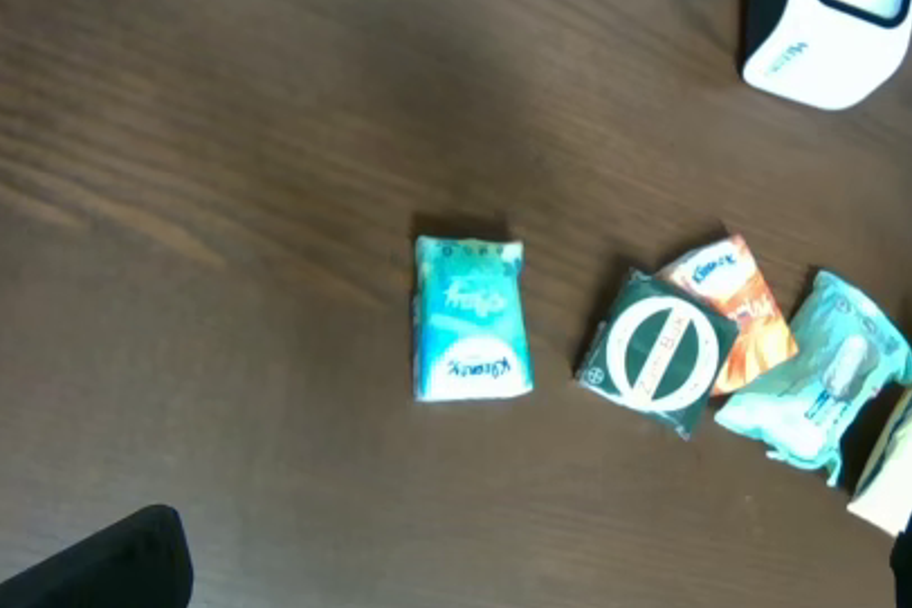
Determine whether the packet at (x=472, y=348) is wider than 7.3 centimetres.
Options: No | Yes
No
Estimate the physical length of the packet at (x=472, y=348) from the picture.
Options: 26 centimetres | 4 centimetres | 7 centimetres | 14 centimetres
7 centimetres
